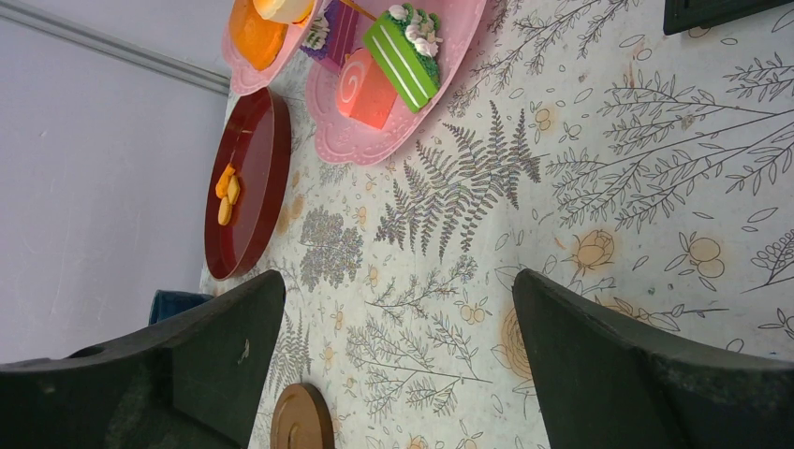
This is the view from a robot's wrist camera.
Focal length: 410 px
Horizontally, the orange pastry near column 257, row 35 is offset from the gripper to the left.
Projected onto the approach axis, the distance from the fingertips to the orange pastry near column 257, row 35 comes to 21.5 centimeters.
